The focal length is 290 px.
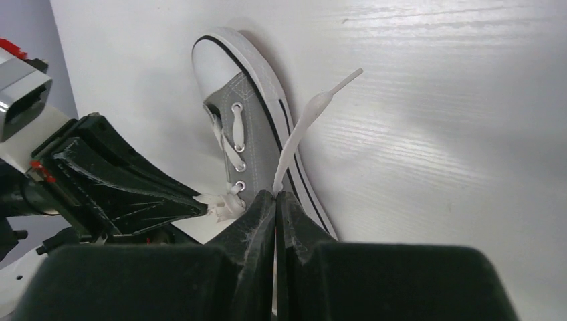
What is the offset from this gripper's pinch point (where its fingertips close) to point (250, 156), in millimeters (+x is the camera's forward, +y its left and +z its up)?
(88, 23, 20)

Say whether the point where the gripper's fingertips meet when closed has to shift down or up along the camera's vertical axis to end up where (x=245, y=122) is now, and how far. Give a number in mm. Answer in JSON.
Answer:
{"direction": "up", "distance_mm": 48}

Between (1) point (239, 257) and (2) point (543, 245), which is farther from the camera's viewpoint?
(2) point (543, 245)

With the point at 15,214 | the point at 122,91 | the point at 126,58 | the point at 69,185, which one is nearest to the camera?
the point at 69,185

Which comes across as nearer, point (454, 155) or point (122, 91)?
point (454, 155)

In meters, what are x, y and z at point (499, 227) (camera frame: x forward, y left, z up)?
(0.183, -0.140, -0.044)

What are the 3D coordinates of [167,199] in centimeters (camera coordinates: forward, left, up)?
(25.3, 10.0, -3.5)

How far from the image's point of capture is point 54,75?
60.5 centimetres

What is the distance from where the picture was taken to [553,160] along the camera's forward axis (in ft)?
0.519

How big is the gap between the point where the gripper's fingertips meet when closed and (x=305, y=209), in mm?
106

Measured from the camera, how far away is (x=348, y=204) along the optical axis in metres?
0.251

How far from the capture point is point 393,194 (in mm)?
222

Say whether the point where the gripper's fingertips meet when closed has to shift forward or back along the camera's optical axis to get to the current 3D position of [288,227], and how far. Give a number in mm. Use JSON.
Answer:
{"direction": "back", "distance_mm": 56}

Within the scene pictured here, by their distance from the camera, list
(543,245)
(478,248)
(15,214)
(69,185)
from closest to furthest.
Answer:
1. (543,245)
2. (478,248)
3. (69,185)
4. (15,214)

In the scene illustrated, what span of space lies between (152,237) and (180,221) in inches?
3.66

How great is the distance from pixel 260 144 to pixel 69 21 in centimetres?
51.4

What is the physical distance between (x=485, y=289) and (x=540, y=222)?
19.4 cm

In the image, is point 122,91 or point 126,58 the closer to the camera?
point 126,58

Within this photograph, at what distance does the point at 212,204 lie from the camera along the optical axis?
26.2 centimetres

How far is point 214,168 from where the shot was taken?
1.177ft

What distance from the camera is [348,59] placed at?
8.47 inches

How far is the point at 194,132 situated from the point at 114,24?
0.715 feet

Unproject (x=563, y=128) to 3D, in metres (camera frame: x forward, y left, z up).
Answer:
(0.152, -0.151, 0.016)

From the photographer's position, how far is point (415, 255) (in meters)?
0.033

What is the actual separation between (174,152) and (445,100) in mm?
344

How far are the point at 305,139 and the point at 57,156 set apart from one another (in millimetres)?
192

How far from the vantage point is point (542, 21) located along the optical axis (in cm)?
14.6
